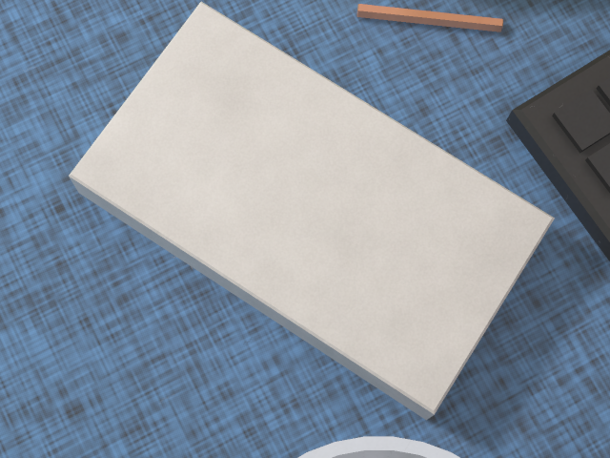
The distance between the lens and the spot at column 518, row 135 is 366 millimetres.
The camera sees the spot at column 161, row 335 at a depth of 347 millimetres.
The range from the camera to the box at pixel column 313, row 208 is 339 millimetres.
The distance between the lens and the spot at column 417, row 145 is 346 millimetres.
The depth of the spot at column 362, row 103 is 349 millimetres.
